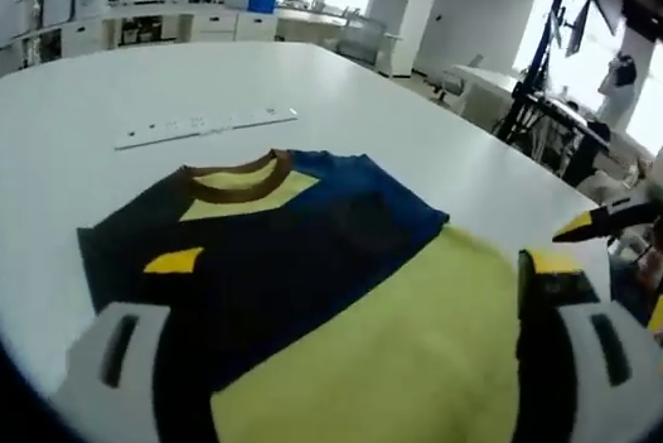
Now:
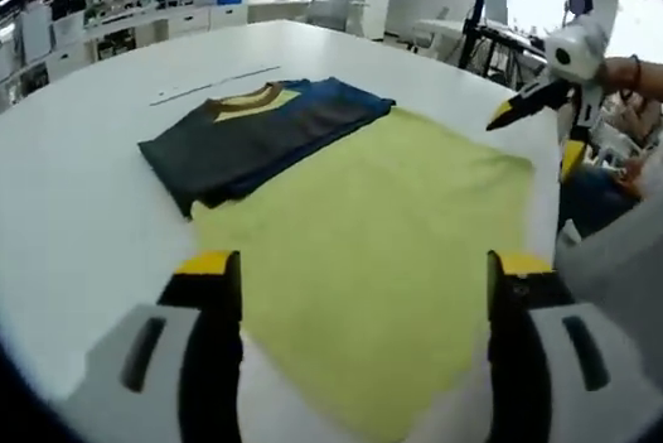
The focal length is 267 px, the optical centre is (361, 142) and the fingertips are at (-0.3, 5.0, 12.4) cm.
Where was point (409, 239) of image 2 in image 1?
out of view
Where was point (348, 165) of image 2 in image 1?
[376, 335]
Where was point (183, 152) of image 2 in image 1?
[124, 272]
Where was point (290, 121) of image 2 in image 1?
[296, 240]
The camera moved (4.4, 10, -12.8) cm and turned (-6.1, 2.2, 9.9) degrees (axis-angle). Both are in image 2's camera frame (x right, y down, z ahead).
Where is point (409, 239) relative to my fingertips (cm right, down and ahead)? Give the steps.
In image 1: out of view, so can't triangulate
Estimated depth ≈ 21.6 cm
Right of the camera ≈ 4.0 cm
Down from the camera ≈ 8.2 cm
From the fingertips = (right, down, depth) − fingertips = (4.0, 8.2, 21.6) − (-0.3, 5.0, 12.4) = (4.3, 3.2, 9.2) cm
Between the fingers? no
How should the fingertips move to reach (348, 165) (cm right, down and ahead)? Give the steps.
In image 1: (376, 335)
Lens distortion: too large to triangulate
Estimated depth ≈ 28.9 cm
Right of the camera = (x − centre x) × depth ÷ focal length = (348 − 361) × 28.9 ÷ 267 = -1.4 cm
Down from the camera = (y − centre y) × depth ÷ focal length = (165 − 142) × 28.9 ÷ 267 = 2.5 cm
From the fingertips = (right, down, depth) − fingertips = (-1.4, 2.5, 28.9) − (-0.3, 5.0, 12.4) = (-1.1, -2.5, 16.5) cm
Between the fingers? no
